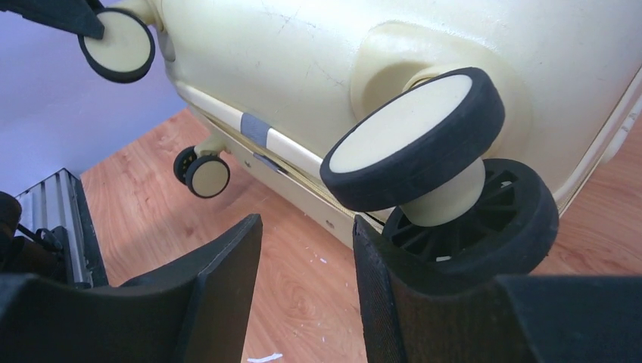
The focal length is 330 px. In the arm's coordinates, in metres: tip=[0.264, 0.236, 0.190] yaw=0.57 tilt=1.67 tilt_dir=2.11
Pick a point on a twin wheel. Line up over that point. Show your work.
Twin wheel: pixel (473, 221)
Spot straight below the gripper: (366, 354)
Gap right in the picture ~ 0.067 m
Gap up in the picture ~ -0.017 m (as if seen from straight overhead; perspective puts the point's pixel above the landing spot)
Picture right, in the arm's axes = (cos(yaw), sin(yaw)) = (cos(0.57), sin(0.57)) = (0.842, 0.540)
Picture up, in the arm's axes = (-sin(yaw), cos(yaw)) = (-0.540, 0.842)
Move = gap right * picture right + gap up * picture up = 0.067 * (0.842, 0.540) + (-0.017) * (-0.540, 0.842) = (0.066, 0.022) m
Target = tip + move = (0.264, 0.236) + (0.066, 0.022) = (0.330, 0.258) m
Length of the move = sqrt(0.066**2 + 0.022**2) = 0.070 m
Lined up before moving (within 0.02 m)? 0.070 >= 0.02, so no
